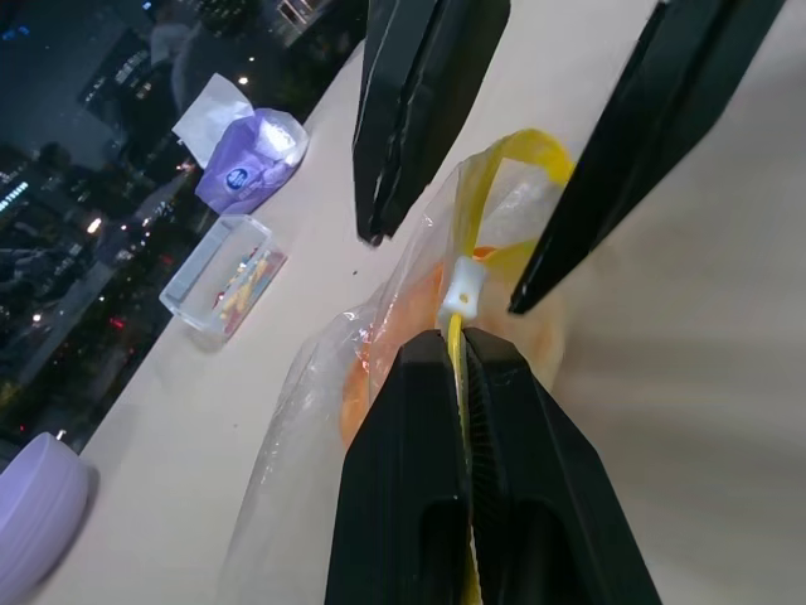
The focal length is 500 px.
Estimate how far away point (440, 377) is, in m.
0.078
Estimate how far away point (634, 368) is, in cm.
15.6
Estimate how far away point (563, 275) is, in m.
0.083
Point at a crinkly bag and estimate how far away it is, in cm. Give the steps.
Pixel: (261, 148)
Edges: (218, 212), (285, 112)
Apparent size = √((285 - 218)² + (212 - 112)²) = 120 px
Real size ≈ 13.9 cm
Distance = focal length · real size / apparent size = 500 · 13.9 / 120 = 57.9 cm
